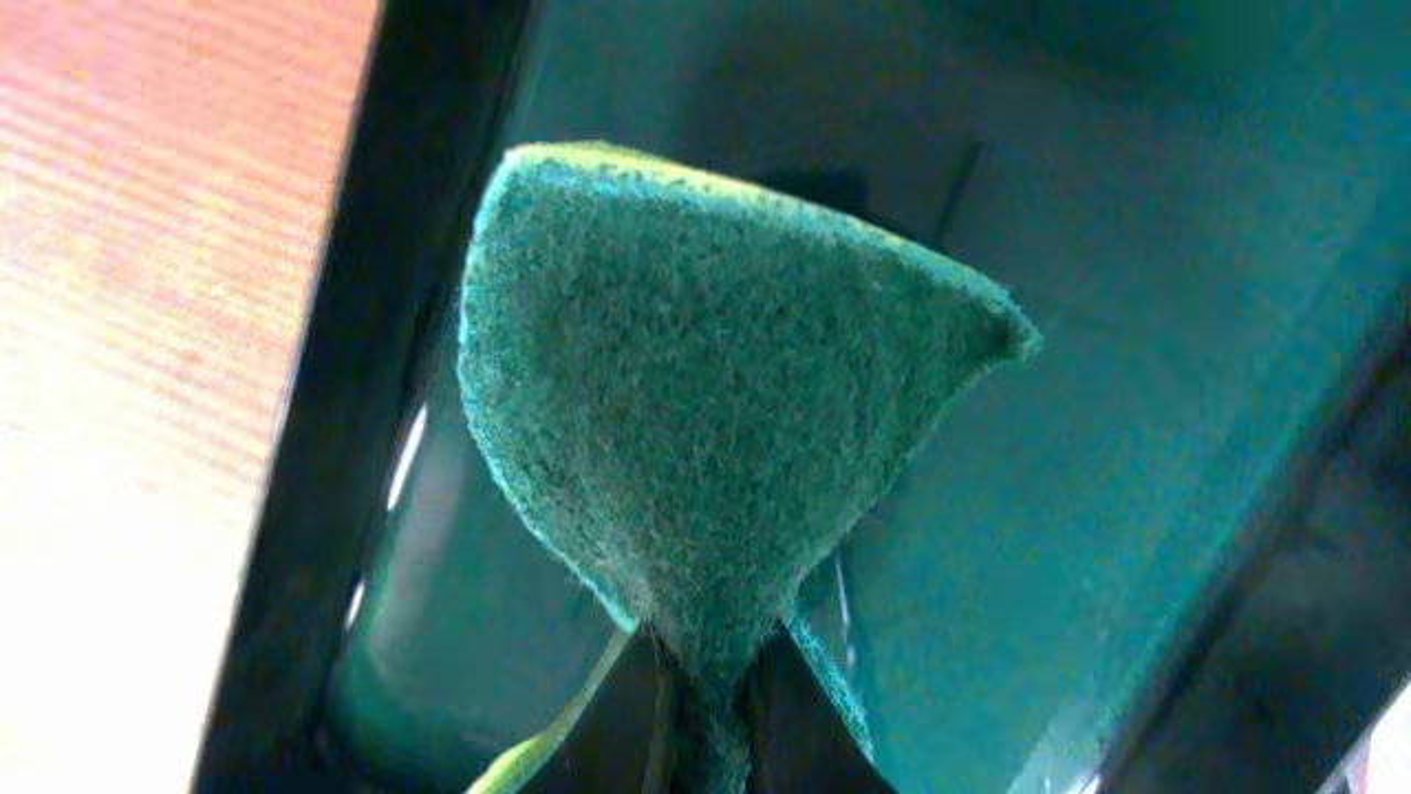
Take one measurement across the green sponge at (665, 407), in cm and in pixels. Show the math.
Physical span ~ 5.8 cm
Edge pixels: (465, 271), (846, 531)
Apparent span = sqrt((846 - 465)**2 + (531 - 271)**2) = 461 px
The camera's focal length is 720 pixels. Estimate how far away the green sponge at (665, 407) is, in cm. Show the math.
Distance = focal length * physical span / apparent span = 720 * 5.8 / 461 = 9.1 cm
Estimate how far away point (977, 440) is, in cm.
14.9
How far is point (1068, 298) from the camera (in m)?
0.141
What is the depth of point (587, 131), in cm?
14.3
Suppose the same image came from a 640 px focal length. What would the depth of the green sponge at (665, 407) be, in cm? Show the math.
Distance = focal length * physical span / apparent span = 640 * 5.8 / 461 = 8.1 cm
